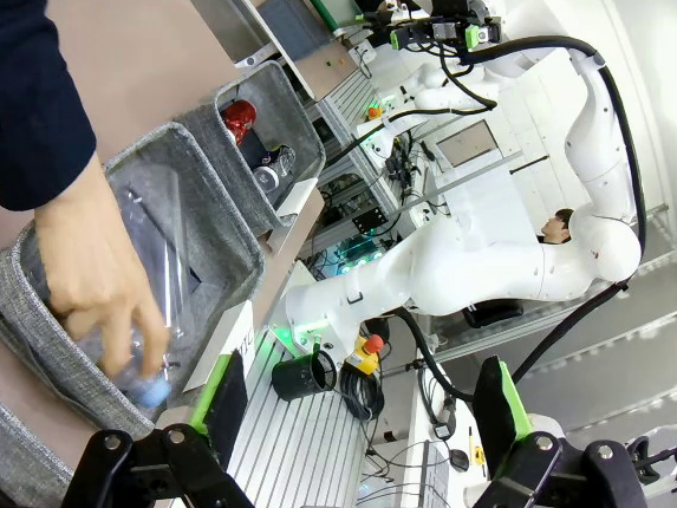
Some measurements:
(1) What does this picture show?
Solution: A wrist camera's sideways view of a lab shows a person's hand in a grey fabric bin with a clear plastic bottle, next to white robot arms and another bin of cans.
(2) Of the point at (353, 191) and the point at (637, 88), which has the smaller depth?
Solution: The point at (353, 191).
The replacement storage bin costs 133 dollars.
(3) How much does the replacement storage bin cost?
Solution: The replacement storage bin costs 133 dollars.
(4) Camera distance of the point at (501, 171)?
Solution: That's 6 feet.
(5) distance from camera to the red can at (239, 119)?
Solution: Roughly 2 feet.
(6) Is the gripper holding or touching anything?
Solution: No, the gripper is open and its fingers are empty.
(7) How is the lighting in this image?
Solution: Bright indoor lighting, with some washed-out white areas.
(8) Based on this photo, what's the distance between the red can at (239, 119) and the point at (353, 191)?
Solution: Looks like 5 feet.
